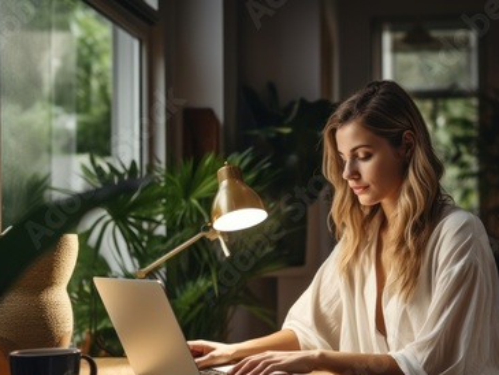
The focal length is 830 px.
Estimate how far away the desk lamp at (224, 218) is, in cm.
173.2
